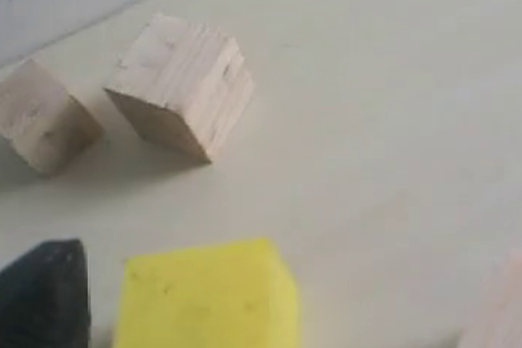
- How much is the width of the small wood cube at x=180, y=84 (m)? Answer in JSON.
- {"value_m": 0.067}
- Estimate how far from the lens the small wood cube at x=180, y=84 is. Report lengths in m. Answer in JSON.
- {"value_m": 0.356}
